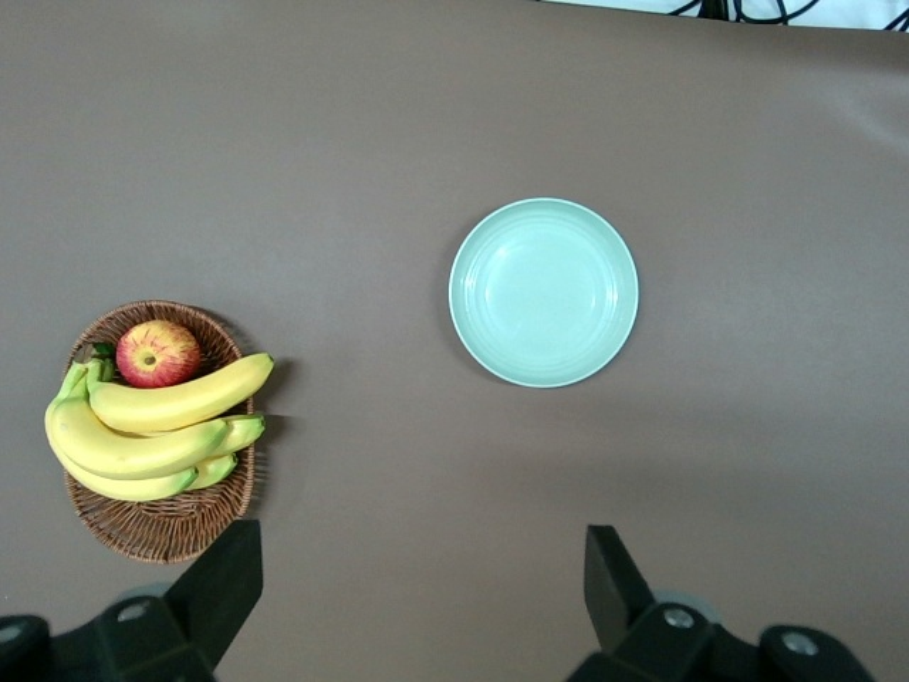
What does the mint-green plate at x=544, y=276 measure across (millimetres)? Roughly is fine. Don't use digits.
one hundred ninety-eight millimetres
How far does the mint-green plate at x=544, y=276 lie from the point of view of this shot (millimetres)? Roughly is fine. Don't use digits.
five hundred ninety-seven millimetres
